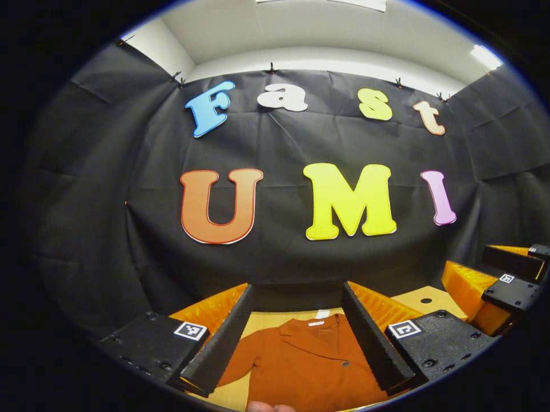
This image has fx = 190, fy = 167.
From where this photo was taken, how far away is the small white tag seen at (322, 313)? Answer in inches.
21.5 inches

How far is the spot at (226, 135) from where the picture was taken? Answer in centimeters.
66.8 centimeters

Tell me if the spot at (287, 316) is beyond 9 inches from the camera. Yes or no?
yes

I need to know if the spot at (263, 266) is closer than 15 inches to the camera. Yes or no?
no

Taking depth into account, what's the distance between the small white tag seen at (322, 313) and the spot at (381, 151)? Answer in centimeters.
73.0 centimeters

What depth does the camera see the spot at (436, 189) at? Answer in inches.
20.6 inches

